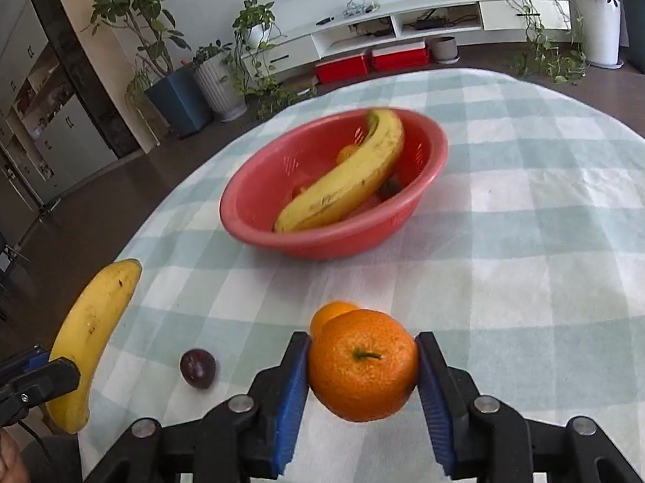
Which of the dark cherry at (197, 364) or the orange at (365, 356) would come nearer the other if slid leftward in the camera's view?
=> the orange
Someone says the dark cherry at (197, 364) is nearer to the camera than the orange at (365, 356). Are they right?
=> no
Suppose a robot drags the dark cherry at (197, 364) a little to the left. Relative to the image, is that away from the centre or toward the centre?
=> away from the centre
